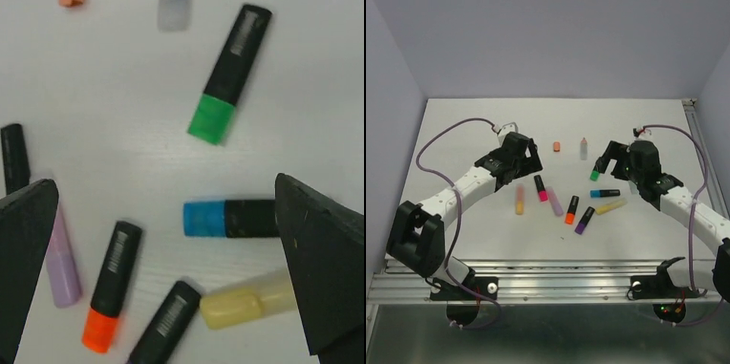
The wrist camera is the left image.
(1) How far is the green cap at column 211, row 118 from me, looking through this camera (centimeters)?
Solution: around 27.4 centimeters
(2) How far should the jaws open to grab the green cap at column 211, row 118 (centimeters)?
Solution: around 2.7 centimeters
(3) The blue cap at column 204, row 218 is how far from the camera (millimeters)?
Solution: around 270 millimeters
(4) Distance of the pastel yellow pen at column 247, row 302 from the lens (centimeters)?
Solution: around 25.3 centimeters
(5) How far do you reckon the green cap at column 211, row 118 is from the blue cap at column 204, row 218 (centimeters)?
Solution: around 7.2 centimeters
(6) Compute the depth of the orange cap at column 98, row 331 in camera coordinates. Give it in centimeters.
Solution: around 30.1 centimeters
